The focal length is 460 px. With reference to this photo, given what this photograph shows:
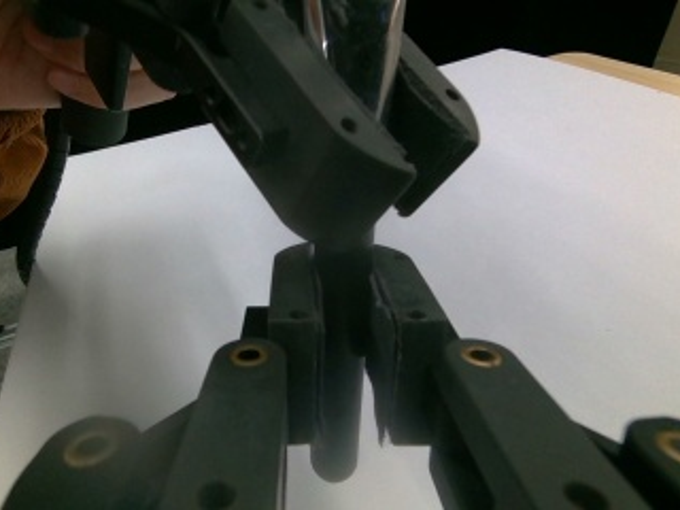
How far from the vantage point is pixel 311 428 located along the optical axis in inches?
2.98

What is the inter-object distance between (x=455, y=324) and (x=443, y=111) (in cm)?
16.1

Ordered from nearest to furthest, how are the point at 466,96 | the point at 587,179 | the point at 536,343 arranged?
the point at 536,343 → the point at 587,179 → the point at 466,96

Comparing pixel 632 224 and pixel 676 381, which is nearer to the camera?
pixel 676 381

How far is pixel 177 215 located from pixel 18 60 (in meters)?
0.174

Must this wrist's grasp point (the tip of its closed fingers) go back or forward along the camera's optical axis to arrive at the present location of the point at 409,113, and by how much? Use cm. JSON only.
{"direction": "back", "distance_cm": 3.0}

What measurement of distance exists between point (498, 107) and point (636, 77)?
0.182 meters

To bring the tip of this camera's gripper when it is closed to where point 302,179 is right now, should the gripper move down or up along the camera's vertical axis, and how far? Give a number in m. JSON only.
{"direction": "up", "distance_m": 0.019}

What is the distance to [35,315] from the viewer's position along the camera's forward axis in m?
0.250

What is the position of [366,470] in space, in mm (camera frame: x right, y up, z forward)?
(9, -79, 169)

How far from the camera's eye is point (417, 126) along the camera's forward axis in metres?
0.083

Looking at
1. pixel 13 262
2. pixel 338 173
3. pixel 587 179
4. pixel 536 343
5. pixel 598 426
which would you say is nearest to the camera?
pixel 338 173

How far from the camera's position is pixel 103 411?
0.196m

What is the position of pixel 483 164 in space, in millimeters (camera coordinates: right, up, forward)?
(100, 64, 336)

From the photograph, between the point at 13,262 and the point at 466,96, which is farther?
the point at 13,262

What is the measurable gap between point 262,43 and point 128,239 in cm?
27.3

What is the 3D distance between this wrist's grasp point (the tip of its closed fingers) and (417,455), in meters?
0.093

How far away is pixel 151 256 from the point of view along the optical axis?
28.7 cm

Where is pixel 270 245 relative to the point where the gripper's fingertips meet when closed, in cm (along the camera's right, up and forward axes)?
(-4.2, 1.4, 17.1)

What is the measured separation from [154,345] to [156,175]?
20.1 centimetres

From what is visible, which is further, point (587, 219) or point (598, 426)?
point (587, 219)

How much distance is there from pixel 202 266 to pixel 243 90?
0.218 m

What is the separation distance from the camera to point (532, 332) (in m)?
0.213

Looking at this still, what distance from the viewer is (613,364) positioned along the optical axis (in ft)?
0.646

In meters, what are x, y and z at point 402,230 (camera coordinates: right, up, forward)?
(0.037, 0.015, 0.285)

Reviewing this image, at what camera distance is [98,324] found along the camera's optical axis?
0.241m

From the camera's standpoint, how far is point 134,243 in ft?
0.986
